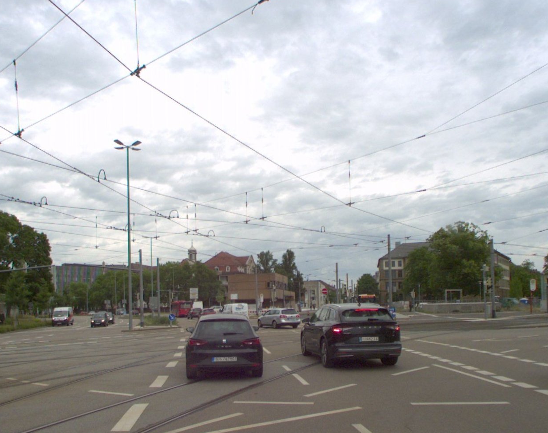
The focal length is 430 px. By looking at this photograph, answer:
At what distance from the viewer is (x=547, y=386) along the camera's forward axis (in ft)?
25.3

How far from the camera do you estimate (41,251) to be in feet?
232

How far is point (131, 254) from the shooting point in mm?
32561

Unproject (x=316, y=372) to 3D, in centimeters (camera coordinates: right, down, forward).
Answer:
(97, 352, 955)

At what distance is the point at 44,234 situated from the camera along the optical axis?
73.4m

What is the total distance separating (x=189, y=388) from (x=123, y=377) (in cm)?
227

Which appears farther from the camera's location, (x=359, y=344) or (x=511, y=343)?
(x=511, y=343)

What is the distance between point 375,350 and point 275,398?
11.6ft

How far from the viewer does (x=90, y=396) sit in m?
6.87

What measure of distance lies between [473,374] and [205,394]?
569cm

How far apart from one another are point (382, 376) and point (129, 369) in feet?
20.4

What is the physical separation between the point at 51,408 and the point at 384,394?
5456 mm

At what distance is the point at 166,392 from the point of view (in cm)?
731

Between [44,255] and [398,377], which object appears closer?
[398,377]

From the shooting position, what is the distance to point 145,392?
24.3 feet

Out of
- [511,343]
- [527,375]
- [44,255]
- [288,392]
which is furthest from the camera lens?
[44,255]

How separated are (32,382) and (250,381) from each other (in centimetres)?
485

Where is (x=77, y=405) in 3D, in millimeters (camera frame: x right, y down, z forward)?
(-3236, 3007, 6293)

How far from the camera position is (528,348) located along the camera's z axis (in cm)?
1362

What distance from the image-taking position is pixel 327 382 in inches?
327

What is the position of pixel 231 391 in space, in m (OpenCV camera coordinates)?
(-0.83, 3.30, 7.76)

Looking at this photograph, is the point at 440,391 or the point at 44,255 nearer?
the point at 440,391

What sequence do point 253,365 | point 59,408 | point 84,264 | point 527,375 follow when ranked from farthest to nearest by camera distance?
point 84,264
point 527,375
point 253,365
point 59,408
